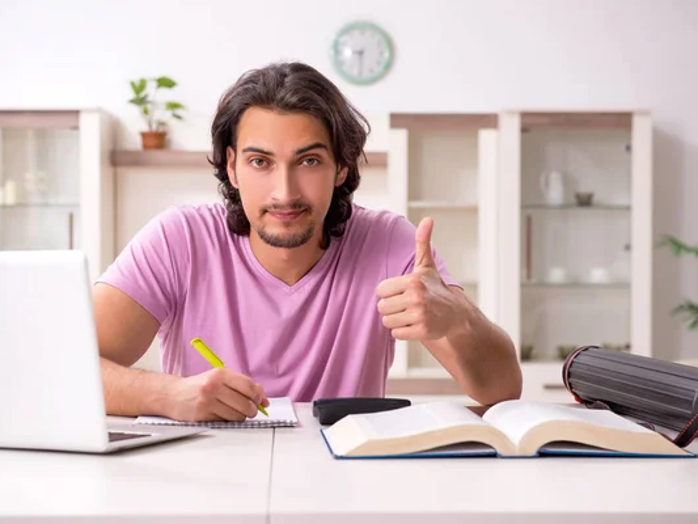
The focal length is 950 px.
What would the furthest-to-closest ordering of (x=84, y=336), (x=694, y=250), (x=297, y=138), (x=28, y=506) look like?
(x=694, y=250), (x=297, y=138), (x=84, y=336), (x=28, y=506)

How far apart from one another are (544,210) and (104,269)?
2053 millimetres

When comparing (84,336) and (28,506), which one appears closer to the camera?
(28,506)

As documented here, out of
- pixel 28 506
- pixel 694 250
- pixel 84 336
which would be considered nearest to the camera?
pixel 28 506

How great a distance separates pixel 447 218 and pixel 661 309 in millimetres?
1238

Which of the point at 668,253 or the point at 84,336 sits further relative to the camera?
the point at 668,253

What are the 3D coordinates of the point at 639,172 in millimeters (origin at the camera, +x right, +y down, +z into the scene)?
(1338, -413, 4359)

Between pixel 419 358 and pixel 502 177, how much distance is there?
91cm

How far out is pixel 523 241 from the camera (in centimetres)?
438

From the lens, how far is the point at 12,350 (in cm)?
113

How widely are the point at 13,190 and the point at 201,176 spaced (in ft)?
2.86

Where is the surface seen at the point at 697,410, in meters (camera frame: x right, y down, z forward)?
(0.46, 0.20, 1.26)

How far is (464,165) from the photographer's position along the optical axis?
4.46m

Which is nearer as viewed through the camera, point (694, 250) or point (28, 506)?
point (28, 506)

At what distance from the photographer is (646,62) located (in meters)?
4.74

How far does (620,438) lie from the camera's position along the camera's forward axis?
1152mm

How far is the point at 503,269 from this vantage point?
4.34m

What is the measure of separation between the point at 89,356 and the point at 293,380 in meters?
0.89

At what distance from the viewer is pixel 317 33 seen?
464 centimetres

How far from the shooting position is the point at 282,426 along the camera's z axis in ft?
4.53

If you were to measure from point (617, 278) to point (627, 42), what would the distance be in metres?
1.22

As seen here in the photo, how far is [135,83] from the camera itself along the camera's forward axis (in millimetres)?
4543

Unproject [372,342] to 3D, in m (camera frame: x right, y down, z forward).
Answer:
(0.05, 0.17, 2.00)
